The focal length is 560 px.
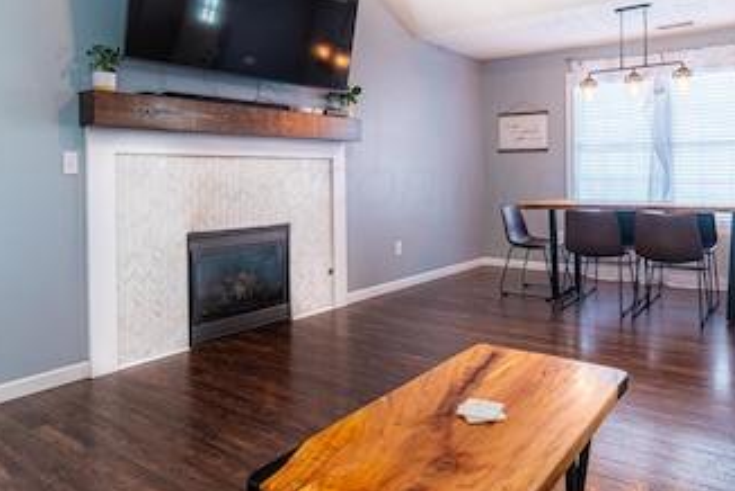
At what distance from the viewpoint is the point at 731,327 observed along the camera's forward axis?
3635mm

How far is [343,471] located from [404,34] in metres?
4.54

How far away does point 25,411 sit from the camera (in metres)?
2.83

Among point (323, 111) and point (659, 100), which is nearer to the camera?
point (323, 111)

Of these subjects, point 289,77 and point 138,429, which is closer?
point 138,429

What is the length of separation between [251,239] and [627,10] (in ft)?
11.4

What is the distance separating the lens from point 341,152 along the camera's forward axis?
4488 mm

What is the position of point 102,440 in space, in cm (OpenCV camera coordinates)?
(-106, 77, 249)

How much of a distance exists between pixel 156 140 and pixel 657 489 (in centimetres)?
302

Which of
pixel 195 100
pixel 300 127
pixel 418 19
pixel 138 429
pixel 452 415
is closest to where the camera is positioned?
pixel 452 415

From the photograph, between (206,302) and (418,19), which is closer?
(206,302)

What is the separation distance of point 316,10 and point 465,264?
3.33 meters

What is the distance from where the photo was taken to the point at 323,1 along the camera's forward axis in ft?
12.7

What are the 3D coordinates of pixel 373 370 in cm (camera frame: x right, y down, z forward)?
(5, 66, 314)

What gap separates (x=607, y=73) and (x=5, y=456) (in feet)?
17.5

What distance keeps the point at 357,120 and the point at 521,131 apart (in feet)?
8.12

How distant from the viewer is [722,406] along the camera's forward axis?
2.48 meters

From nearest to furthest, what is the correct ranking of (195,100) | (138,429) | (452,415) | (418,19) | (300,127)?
(452,415) < (138,429) < (195,100) < (300,127) < (418,19)

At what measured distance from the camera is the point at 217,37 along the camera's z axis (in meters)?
3.38

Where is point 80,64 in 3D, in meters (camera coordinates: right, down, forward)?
(-1.52, -1.00, 3.05)

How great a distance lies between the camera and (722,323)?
375 cm

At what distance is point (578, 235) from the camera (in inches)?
164

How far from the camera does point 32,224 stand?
2962 mm
